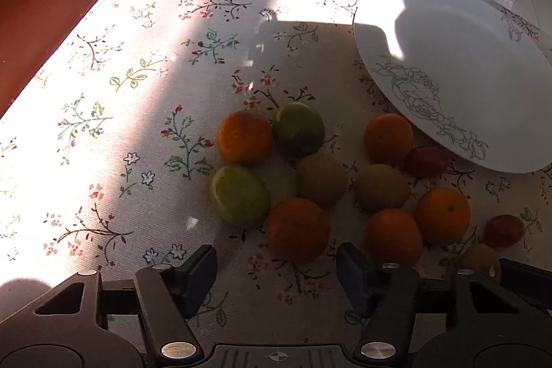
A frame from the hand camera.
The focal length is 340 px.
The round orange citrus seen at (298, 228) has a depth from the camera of 156 millimeters.
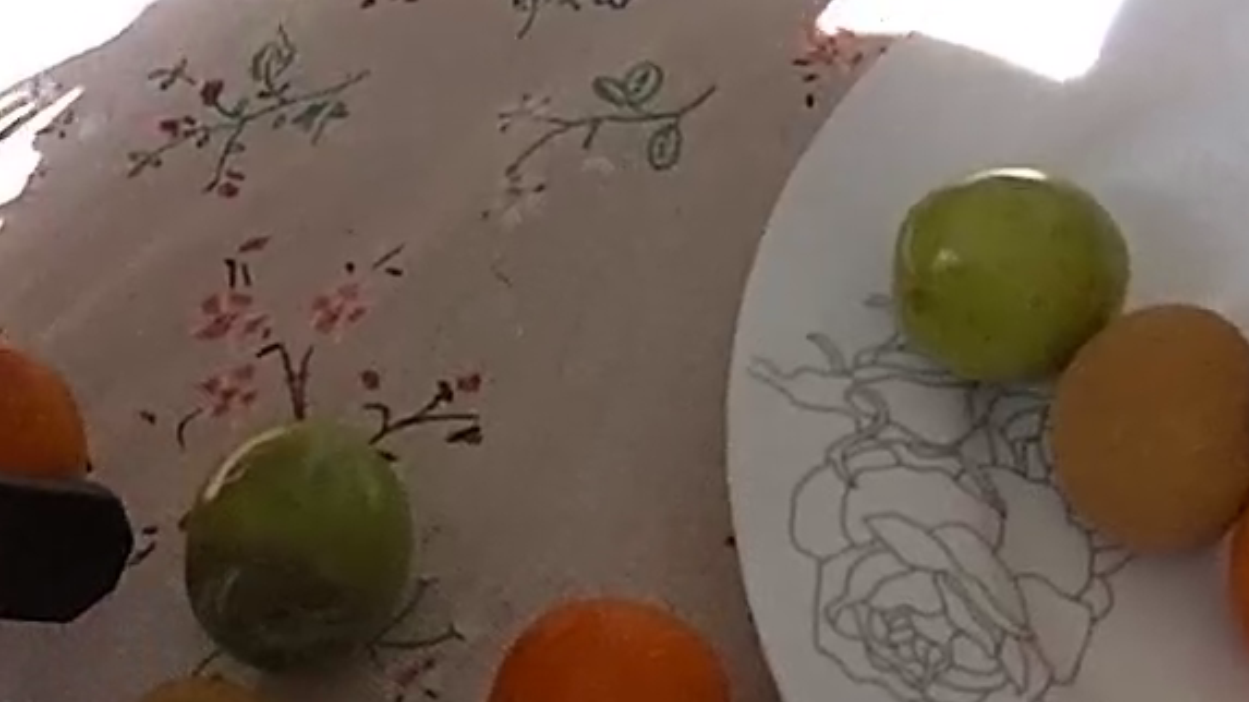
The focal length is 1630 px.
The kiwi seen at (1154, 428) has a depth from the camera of 178 millimeters.
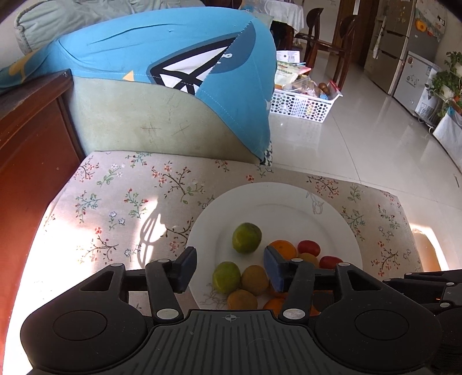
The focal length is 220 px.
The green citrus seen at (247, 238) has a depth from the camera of 219 millimeters.
